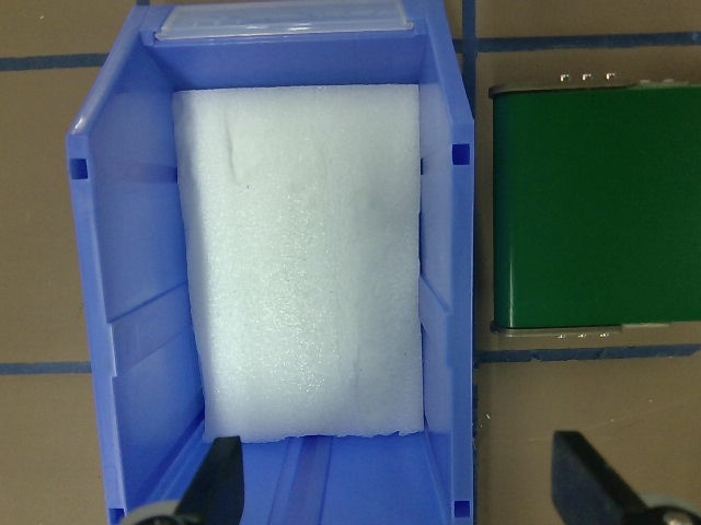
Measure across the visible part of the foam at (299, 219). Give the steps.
True size ≈ 25.2 cm
Edges: (295, 88), (306, 434)
Apparent size = √((306 − 295)² + (434 − 88)²) = 346 px
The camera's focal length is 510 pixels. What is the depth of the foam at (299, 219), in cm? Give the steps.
Depth = focal length × true size ÷ apparent size = 510 × 25.2 ÷ 346 = 37.1 cm
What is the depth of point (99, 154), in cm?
26.4
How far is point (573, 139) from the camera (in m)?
0.313
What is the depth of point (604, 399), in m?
0.412
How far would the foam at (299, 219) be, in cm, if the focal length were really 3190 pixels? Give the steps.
Depth = focal length × true size ÷ apparent size = 3190 × 25.2 ÷ 346 = 232.3 cm
